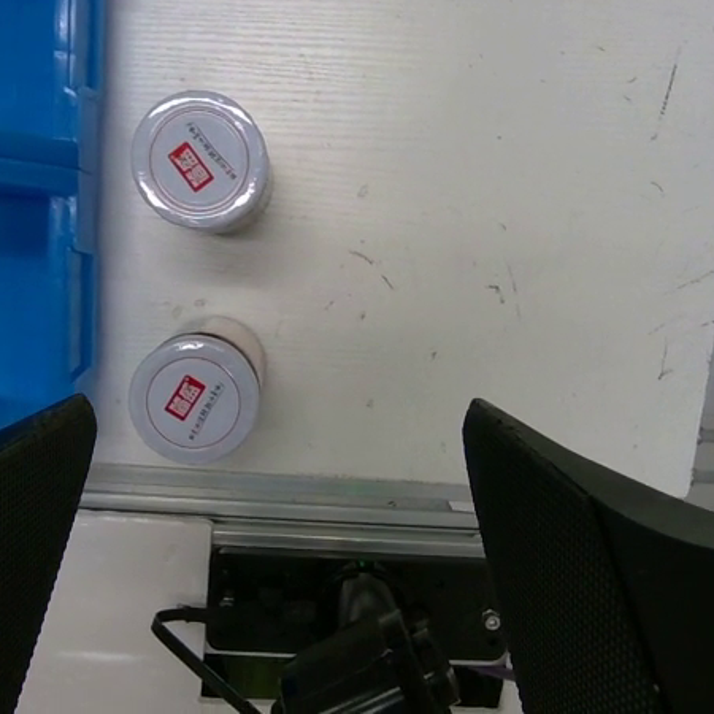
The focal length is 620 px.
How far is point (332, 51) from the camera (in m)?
0.36
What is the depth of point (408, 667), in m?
0.28
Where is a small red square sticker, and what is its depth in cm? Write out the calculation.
Position in the image: (189, 167)
Opposite edges: (177, 148), (205, 186)
Size in pixels = sqrt((205 - 177)^2 + (186 - 148)^2) = 47 px
Physical size ≈ 2.1 cm
Depth = focal length * physical size / size in pixels = 620 * 2.1 / 47 = 27.7 cm
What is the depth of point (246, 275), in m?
0.38
